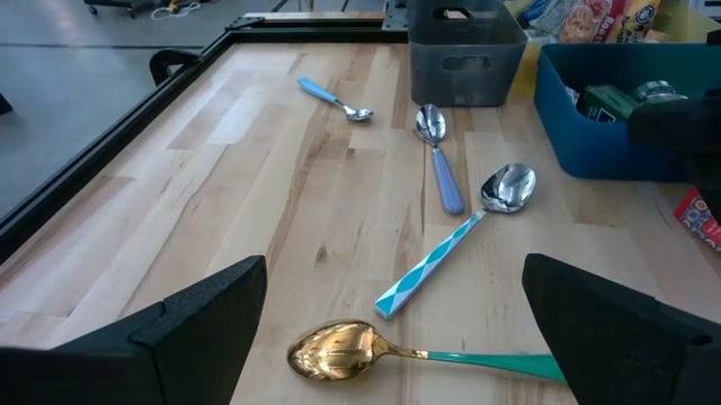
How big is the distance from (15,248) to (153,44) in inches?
134.99

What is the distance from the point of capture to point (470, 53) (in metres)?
0.417

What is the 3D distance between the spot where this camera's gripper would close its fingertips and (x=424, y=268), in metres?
0.174

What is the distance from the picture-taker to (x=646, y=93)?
377 mm

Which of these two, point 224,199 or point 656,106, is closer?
point 656,106

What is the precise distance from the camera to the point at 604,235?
30.6cm

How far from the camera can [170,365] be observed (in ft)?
0.207

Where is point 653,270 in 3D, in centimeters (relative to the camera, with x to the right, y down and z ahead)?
(22.4, 5.0, 27.9)

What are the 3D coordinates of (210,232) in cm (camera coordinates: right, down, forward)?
(-14.0, 2.4, 33.1)

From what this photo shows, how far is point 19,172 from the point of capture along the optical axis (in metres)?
1.873

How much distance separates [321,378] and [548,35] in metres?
0.535

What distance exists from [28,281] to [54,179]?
0.119 metres

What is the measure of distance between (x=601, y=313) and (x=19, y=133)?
2994mm

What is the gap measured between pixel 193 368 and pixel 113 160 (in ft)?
1.458

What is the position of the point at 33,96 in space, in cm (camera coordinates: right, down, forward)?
(-227.6, -75.6, 248.5)

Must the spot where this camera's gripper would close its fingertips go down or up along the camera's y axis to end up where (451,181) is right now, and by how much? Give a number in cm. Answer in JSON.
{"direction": "up", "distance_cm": 4.3}

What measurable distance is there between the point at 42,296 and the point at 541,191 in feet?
1.442

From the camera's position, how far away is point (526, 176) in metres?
0.333

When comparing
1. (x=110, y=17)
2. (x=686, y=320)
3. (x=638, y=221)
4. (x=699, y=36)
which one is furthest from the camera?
(x=110, y=17)

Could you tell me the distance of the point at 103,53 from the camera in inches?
117.44

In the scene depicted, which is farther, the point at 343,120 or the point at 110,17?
the point at 110,17

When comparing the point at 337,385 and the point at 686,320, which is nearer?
the point at 686,320

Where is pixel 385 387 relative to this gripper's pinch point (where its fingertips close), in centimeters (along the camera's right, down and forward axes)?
(0.4, 9.5, 11.8)

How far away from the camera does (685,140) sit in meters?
0.231

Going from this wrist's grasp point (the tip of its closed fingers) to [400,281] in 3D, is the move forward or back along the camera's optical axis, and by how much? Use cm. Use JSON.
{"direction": "forward", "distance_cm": 16.0}

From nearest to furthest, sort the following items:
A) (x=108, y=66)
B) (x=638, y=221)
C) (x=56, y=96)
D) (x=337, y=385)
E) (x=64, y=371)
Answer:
(x=64, y=371)
(x=337, y=385)
(x=638, y=221)
(x=56, y=96)
(x=108, y=66)

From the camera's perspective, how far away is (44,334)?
0.264 meters
